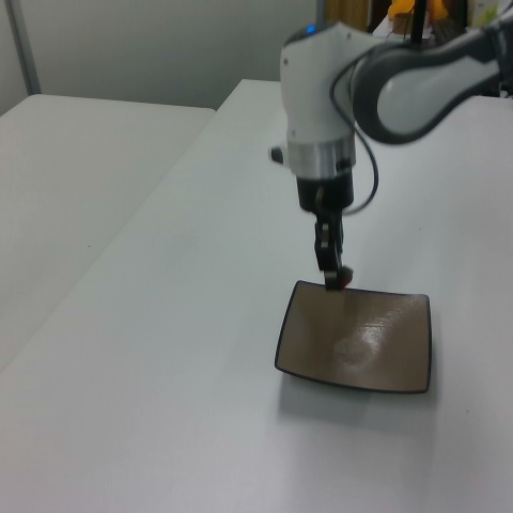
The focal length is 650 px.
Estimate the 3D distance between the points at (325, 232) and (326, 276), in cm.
7.9
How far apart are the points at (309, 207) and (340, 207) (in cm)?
4.1
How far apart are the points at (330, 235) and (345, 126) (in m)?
0.15
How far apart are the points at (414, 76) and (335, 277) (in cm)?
31.9
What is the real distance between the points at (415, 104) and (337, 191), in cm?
18.1
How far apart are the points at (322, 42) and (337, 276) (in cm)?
32.8
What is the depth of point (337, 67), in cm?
78.7
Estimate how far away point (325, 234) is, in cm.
87.5
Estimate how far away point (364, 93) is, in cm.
72.3
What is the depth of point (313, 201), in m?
0.87
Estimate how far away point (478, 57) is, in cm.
69.7
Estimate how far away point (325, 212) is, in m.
0.87
